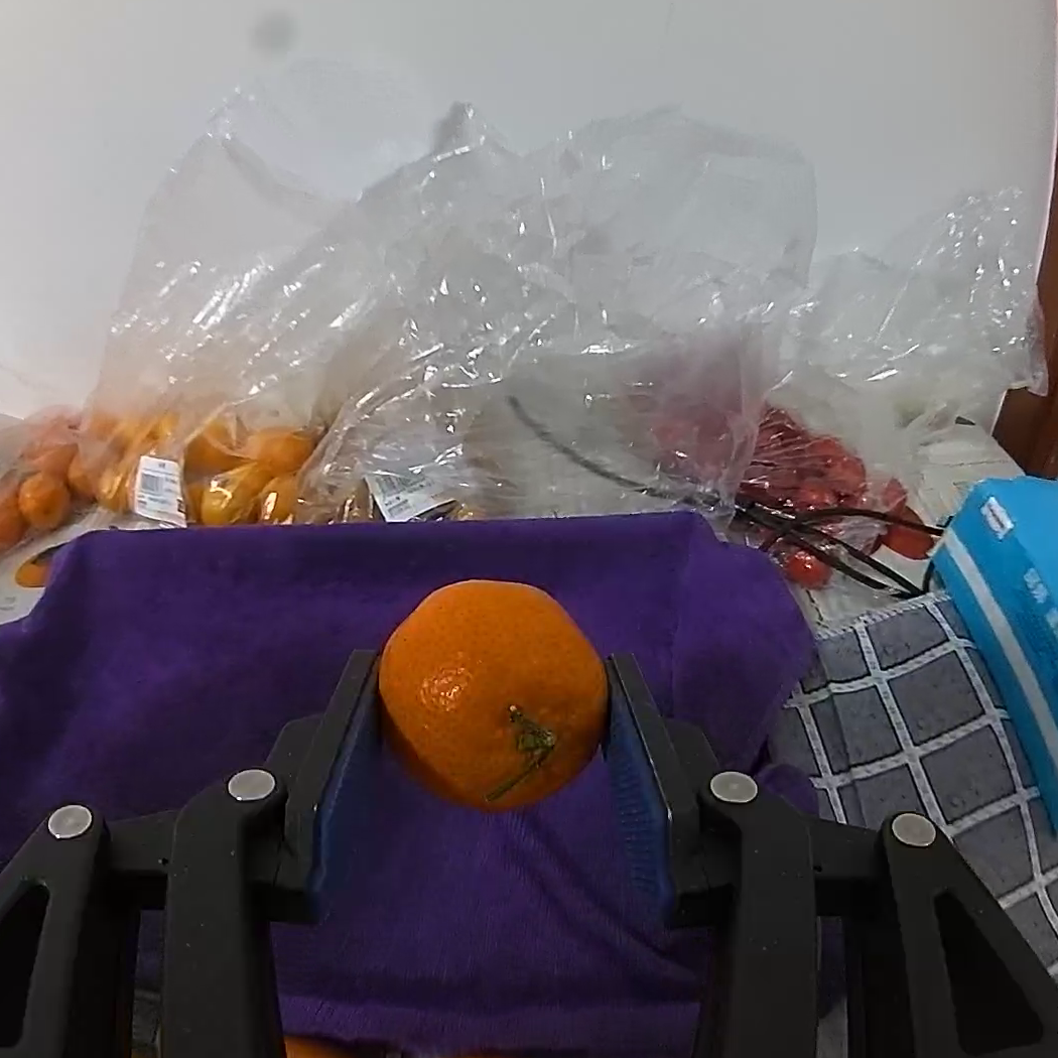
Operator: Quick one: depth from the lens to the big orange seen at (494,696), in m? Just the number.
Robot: 0.097
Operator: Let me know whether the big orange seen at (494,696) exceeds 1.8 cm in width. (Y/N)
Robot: Y
